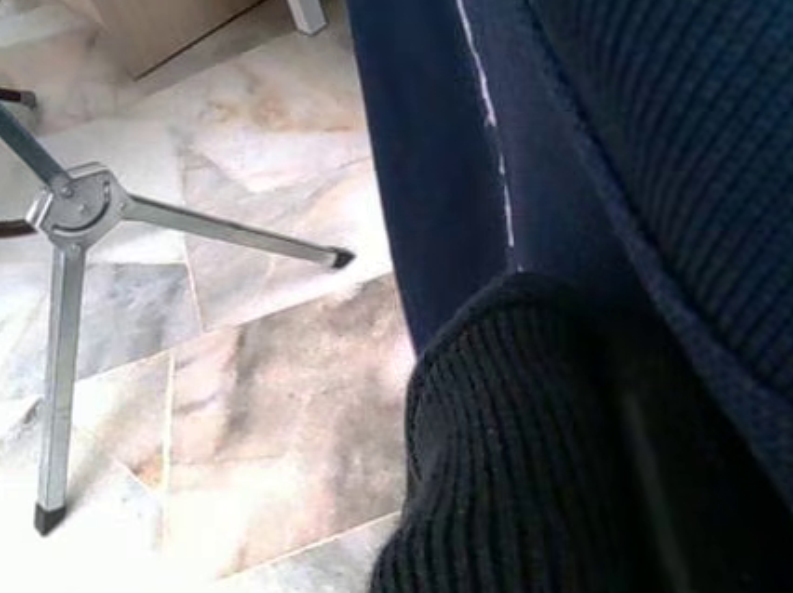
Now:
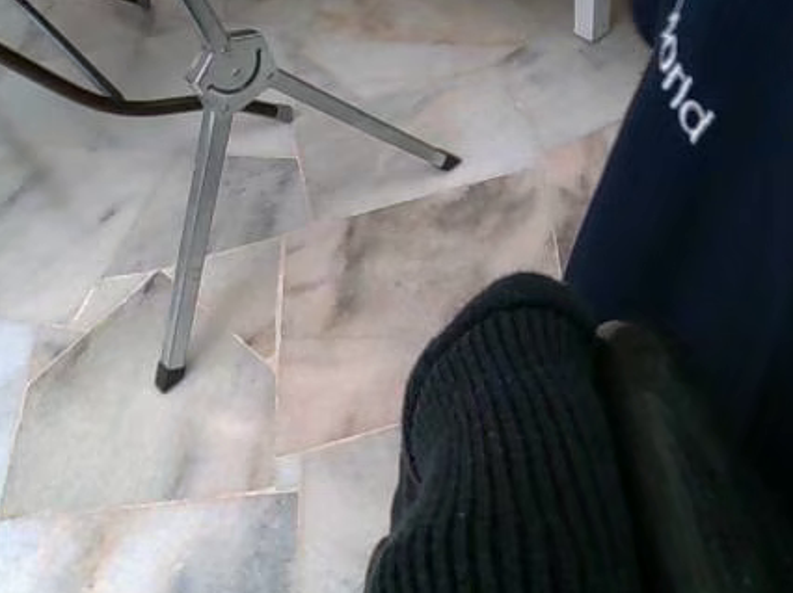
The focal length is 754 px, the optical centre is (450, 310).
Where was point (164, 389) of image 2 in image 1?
[44, 532]
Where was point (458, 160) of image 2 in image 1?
[351, 256]
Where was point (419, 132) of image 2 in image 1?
[310, 229]
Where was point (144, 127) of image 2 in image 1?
[24, 242]
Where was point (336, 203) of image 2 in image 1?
[226, 310]
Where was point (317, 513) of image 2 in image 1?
out of view
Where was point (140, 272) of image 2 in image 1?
[21, 399]
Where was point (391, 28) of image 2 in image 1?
[283, 116]
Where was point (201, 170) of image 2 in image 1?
[57, 307]
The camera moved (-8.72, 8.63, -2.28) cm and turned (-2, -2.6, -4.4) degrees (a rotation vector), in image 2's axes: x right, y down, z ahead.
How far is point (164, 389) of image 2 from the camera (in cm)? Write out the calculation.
Match in image 1: (44, 532)
Lens distortion: small
Corrected for the turn = (44, 532) rotated by (2, 2.6, 4.4) degrees = (76, 470)
Disparity in x = 76 - 164 = -88 px
Pixels from centre = 76 - 450 = -374 px
Depth = (focal length × move right - pixels from centre × move ahead) / disparity = (754 × (-8.72) - (-374) × (-2.28)) / (-88) = (-6574.88 - 852.72) / (-88) = -7427.6 / (-88) = 84.4 cm
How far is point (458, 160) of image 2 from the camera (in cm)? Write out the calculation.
Match in image 1: (351, 256)
Lens distortion: small
Corrected for the turn = (351, 256) rotated by (2, 2.6, 4.4) degrees = (391, 224)
Disparity in x = 391 - 458 = -67 px
Pixels from centre = 391 - 450 = -59 px
Depth = (focal length × move right - pixels from centre × move ahead) / disparity = (754 × (-8.72) - (-59) × (-2.28)) / (-67) = (-6574.88 - 134.52) / (-67) = -6709.4 / (-67) = 100.1 cm
